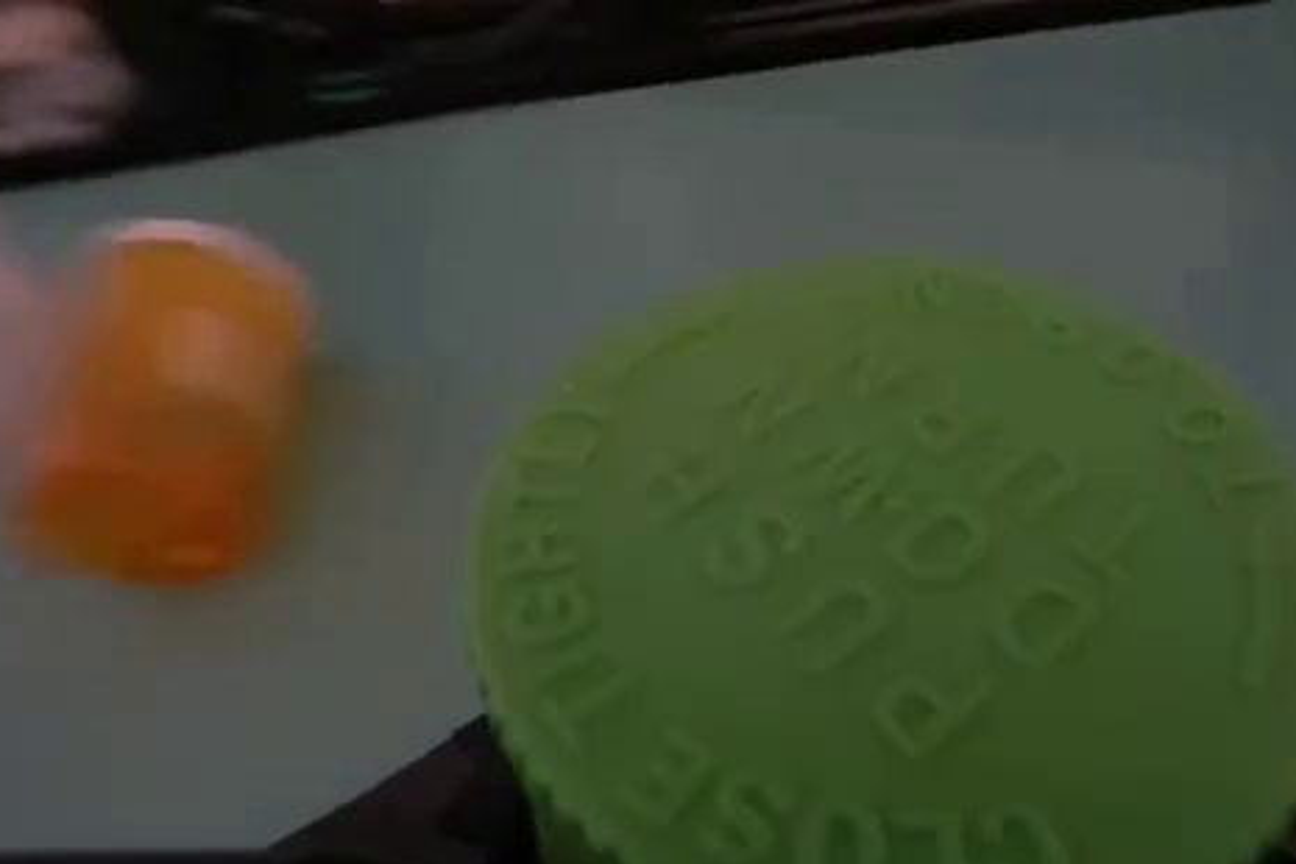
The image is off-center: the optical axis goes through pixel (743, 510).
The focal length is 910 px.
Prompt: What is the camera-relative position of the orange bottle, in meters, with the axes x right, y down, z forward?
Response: (-0.113, -0.018, 0.175)

